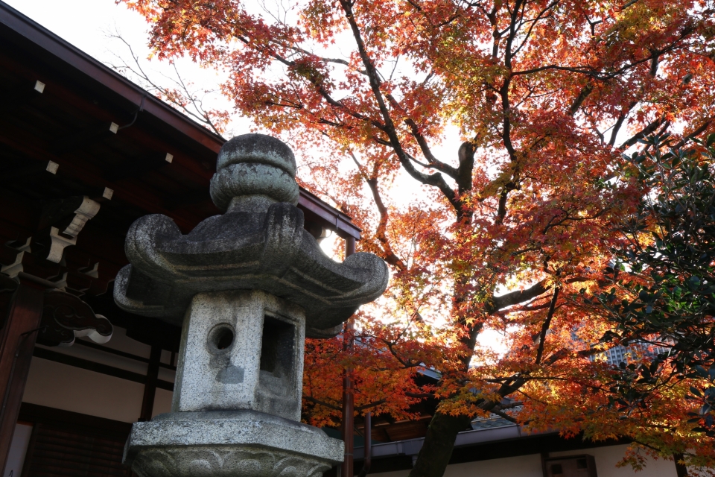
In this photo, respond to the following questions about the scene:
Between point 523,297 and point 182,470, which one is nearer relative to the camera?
point 182,470

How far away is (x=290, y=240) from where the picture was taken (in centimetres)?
357

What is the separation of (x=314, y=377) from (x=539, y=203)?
186 inches

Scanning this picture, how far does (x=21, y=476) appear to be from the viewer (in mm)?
7078

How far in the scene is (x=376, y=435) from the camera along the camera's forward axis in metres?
14.7

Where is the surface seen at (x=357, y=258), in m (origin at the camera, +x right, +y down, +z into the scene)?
(0.00, 0.15, 4.23)

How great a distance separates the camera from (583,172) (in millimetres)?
8758

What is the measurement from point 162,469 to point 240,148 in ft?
7.46

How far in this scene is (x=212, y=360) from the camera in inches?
151

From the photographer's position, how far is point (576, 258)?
8.61 metres

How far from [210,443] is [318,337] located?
177 centimetres

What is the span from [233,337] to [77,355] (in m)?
5.21

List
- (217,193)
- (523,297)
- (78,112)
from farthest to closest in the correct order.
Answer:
(523,297) > (78,112) > (217,193)

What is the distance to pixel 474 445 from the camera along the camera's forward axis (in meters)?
11.9

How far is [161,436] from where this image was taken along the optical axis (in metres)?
3.43

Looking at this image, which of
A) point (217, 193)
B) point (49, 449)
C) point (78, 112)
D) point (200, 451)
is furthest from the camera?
point (49, 449)

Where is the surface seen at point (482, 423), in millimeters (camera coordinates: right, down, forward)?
(2922, 4335, 13328)

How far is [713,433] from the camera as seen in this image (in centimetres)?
518

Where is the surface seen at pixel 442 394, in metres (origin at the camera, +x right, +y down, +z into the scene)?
(1.40, 2.58, 9.42)

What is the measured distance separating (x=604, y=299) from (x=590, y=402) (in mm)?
3887

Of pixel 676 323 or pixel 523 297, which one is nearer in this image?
pixel 676 323

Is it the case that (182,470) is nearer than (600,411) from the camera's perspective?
Yes

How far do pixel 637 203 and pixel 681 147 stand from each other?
54.5 inches
